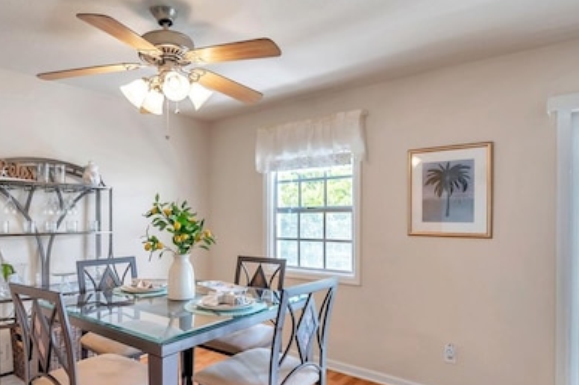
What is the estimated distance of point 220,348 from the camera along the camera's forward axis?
2.32 m

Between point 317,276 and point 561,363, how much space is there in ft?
5.89

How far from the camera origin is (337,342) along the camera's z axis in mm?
3466

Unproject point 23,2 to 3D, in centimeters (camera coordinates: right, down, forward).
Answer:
(-133, -94, 194)

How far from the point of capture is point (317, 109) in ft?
12.1

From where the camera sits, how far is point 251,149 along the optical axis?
4139mm

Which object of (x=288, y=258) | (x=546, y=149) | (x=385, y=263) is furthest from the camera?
(x=288, y=258)

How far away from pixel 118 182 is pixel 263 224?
1428 mm

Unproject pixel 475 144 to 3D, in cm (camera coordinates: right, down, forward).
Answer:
(126, -32, 295)

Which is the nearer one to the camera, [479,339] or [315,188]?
[479,339]

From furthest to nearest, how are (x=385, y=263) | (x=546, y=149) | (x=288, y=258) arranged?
(x=288, y=258) > (x=385, y=263) > (x=546, y=149)

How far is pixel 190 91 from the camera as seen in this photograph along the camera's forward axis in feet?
6.77

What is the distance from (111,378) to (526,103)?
2892 mm

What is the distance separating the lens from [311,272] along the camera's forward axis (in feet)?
12.2

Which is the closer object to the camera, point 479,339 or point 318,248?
point 479,339

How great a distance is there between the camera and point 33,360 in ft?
5.33

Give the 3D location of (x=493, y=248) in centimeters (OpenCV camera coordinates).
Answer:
(136, 39, 286)

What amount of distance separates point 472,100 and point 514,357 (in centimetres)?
174

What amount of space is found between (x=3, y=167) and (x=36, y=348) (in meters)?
1.51

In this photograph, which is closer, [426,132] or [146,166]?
[426,132]

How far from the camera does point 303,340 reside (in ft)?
5.85

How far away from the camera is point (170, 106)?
12.7 ft

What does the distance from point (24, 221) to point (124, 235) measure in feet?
2.84
